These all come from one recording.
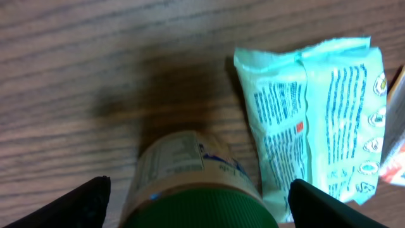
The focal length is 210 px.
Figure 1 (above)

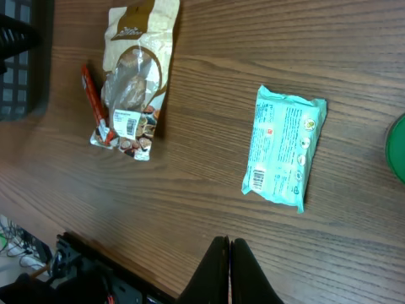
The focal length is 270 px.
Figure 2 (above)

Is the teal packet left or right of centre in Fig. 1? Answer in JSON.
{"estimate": "right"}
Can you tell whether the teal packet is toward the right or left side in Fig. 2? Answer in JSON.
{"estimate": "right"}
